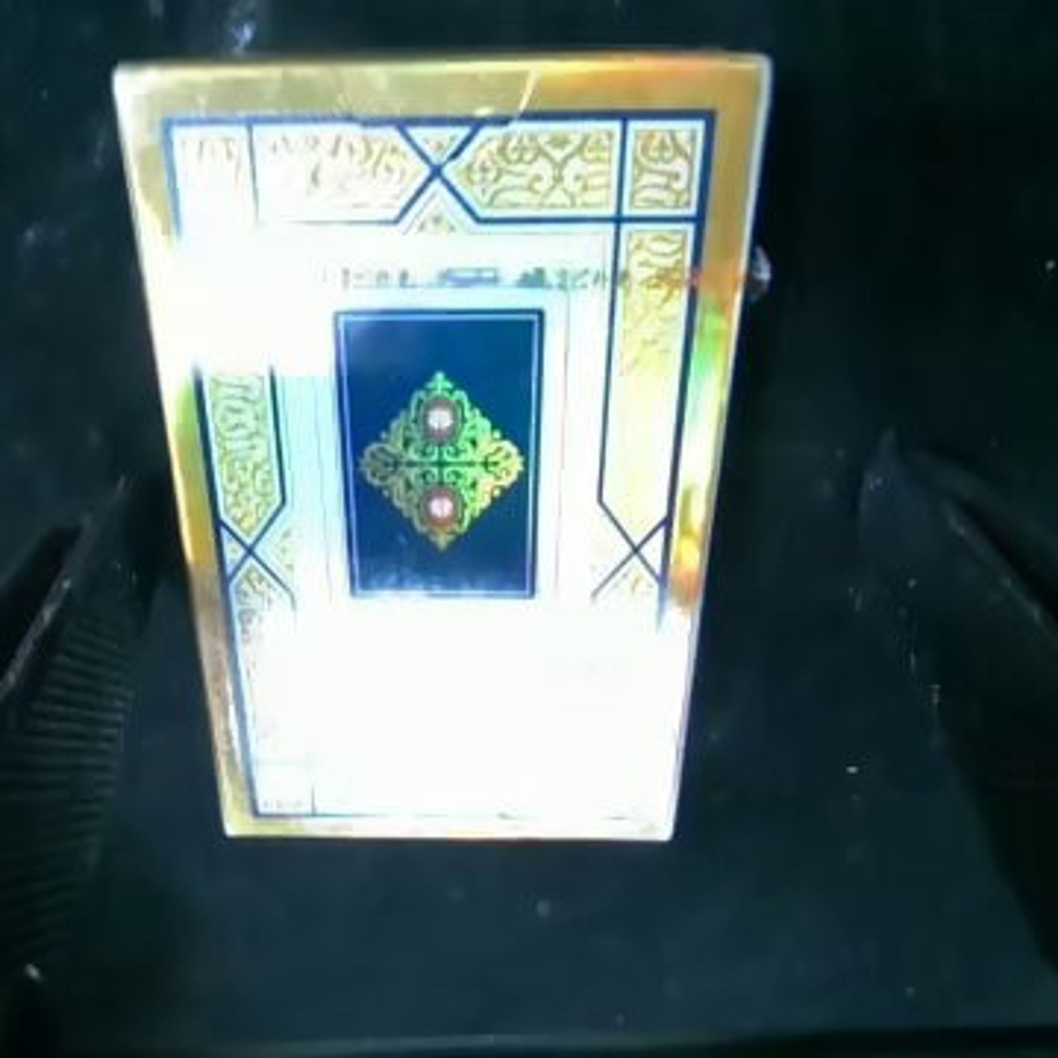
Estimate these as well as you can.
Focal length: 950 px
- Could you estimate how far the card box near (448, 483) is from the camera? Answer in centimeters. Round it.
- 11 centimeters
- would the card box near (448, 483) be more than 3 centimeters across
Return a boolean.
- true
